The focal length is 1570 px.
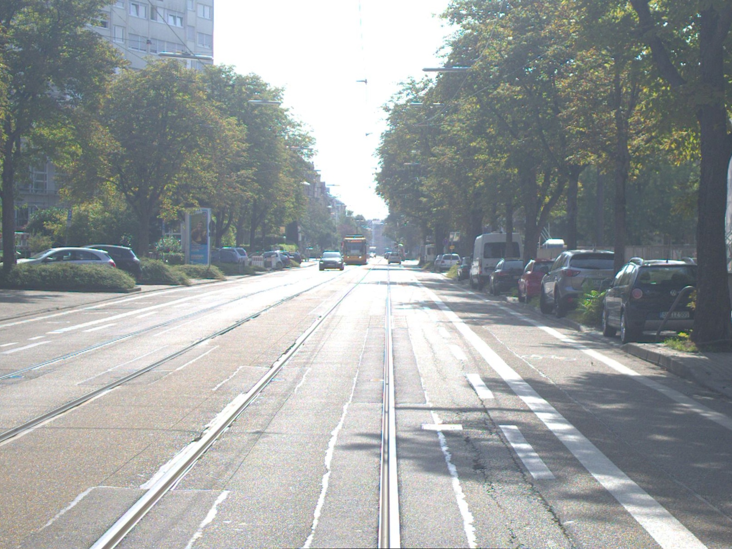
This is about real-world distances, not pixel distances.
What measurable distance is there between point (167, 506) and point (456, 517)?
1.86 meters

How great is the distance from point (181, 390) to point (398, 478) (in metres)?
6.66

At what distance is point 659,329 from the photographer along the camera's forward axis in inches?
1084

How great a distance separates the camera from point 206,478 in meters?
10.6

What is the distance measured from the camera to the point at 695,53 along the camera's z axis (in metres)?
25.5

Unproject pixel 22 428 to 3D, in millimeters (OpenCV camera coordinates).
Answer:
(-2934, 1303, 13426)

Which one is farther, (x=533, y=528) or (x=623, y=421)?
(x=623, y=421)

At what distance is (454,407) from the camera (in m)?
15.5

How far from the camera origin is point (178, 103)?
7572 centimetres

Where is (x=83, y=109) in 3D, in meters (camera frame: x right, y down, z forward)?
(-8.99, -5.22, 50.01)

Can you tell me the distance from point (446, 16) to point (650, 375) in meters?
36.9

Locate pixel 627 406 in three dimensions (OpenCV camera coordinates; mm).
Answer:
(2766, 1383, 16568)

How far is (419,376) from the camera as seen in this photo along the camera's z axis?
19.1 meters

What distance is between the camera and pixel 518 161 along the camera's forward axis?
52472mm

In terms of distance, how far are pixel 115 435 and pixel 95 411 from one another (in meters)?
2.02

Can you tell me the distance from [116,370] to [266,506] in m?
10.7

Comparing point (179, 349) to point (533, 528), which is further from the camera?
point (179, 349)

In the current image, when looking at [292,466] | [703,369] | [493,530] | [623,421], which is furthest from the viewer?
[703,369]

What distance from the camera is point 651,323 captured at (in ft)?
90.6

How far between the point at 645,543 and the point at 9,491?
4.03 meters

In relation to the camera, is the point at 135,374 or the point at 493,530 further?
the point at 135,374

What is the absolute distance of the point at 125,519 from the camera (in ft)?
29.6

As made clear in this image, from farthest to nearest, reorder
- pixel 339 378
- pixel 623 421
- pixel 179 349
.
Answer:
pixel 179 349
pixel 339 378
pixel 623 421
